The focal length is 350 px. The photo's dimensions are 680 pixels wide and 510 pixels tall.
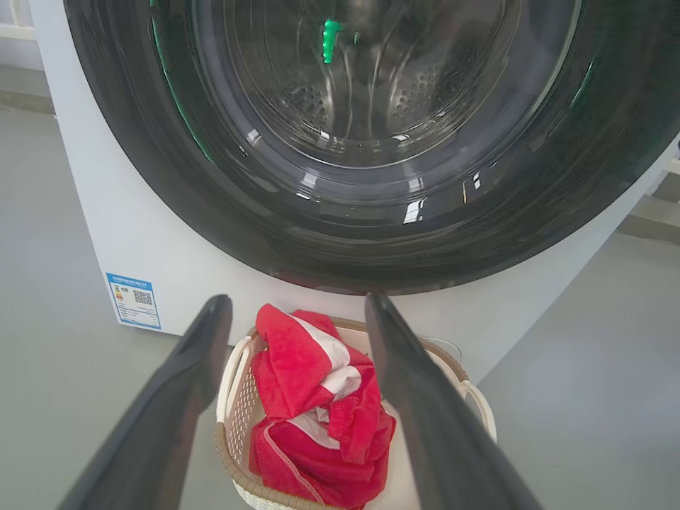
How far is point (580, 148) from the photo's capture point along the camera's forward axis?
311 mm

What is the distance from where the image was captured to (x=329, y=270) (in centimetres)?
39.1

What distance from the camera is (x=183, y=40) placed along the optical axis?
30.3 centimetres

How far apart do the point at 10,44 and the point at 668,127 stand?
177.2cm

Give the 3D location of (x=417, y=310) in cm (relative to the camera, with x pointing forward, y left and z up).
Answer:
(48.5, -10.6, -7.7)

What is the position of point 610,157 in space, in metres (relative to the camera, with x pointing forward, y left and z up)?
(0.309, -0.223, 0.080)

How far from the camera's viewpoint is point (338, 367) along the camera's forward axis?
42.4cm

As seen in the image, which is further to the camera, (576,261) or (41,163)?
(41,163)

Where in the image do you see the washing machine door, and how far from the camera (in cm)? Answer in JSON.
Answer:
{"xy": [482, 234], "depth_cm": 36.2}

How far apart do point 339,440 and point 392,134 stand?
13.81 inches

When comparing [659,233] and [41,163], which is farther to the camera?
[659,233]

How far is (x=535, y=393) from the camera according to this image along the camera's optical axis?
67.2cm

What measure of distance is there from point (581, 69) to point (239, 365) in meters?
0.442

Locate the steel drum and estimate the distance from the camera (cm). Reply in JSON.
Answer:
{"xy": [339, 92], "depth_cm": 35.5}

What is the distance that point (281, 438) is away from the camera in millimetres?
400

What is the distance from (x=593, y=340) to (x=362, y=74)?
32.67 inches

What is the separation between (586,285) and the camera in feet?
3.329

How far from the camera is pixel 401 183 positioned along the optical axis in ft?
1.265

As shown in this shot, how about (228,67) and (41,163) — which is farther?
(41,163)
